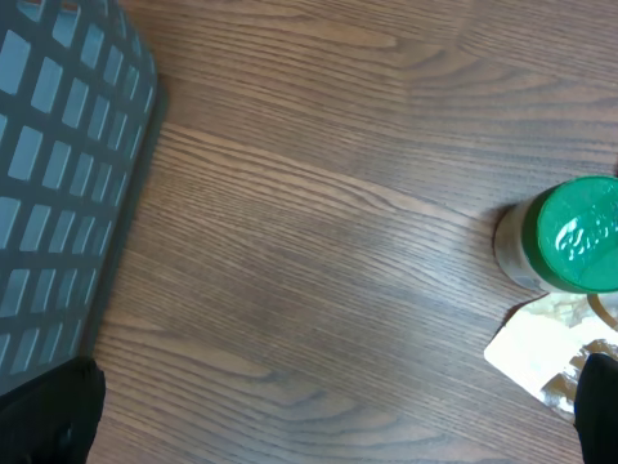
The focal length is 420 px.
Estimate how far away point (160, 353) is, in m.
0.33
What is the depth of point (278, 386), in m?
0.32
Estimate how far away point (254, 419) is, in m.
0.32
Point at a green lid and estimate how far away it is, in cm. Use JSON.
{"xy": [591, 227], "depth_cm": 22.7}
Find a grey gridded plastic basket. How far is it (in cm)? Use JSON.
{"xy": [39, 107], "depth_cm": 20.3}
